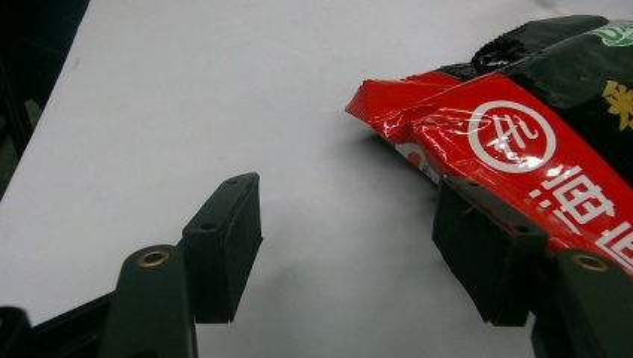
Operator: distance from camera to point (114, 169)?
Robot: Around 152mm
Operator: distance from camera to point (281, 337)?
Robot: Around 105mm
Operator: distance from camera to point (359, 200)?
Robot: Around 135mm
Operator: distance from camera to point (602, 18)?
Robot: Around 162mm
Operator: distance from camera to point (469, 103)?
Robot: Around 112mm
